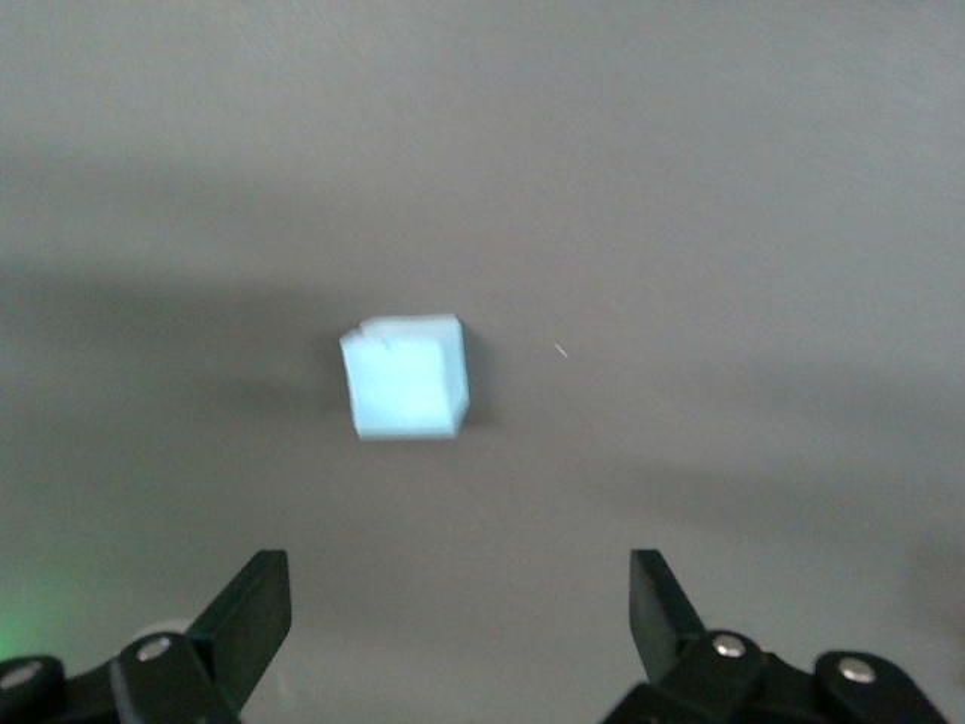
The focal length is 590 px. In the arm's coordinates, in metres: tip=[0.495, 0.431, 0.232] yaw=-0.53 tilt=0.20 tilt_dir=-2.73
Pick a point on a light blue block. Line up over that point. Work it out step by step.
Light blue block: pixel (403, 361)
Going straight down, the gripper lands at: (509, 354)
Error right in the image ≈ -0.060 m
Error up in the image ≈ 0.009 m
Image right, in the arm's axes = (cos(yaw), sin(yaw)) = (cos(-0.53), sin(-0.53)) = (0.863, -0.506)
Image up, in the arm's axes = (-sin(yaw), cos(yaw)) = (0.506, 0.863)
Move = error right * image right + error up * image up = -0.060 * (0.863, -0.506) + 0.009 * (0.506, 0.863) = (-0.047, 0.038) m
New position = tip + move = (0.495, 0.431) + (-0.047, 0.038) = (0.448, 0.469) m
Length of the move = sqrt((-0.047)^2 + 0.038^2) = 0.060 m
Already lined up (within 0.02 m)? 0.060 >= 0.02, so no
